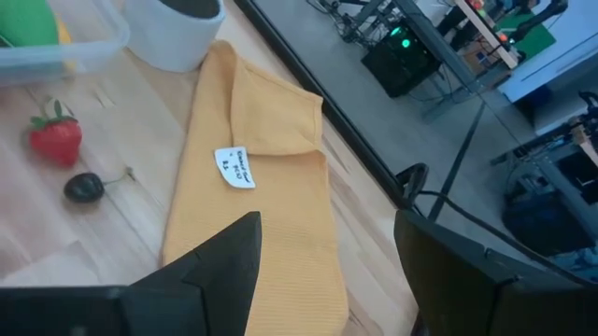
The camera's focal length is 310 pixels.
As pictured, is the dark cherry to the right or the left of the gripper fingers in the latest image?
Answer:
left
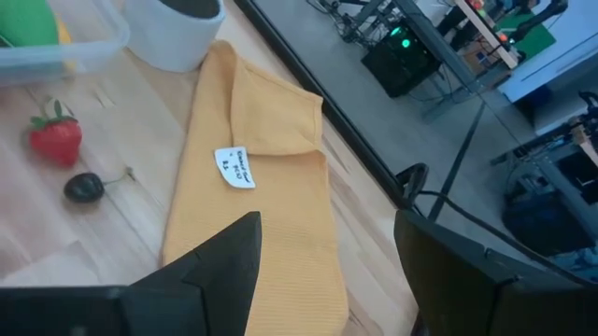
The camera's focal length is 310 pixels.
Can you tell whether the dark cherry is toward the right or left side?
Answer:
left
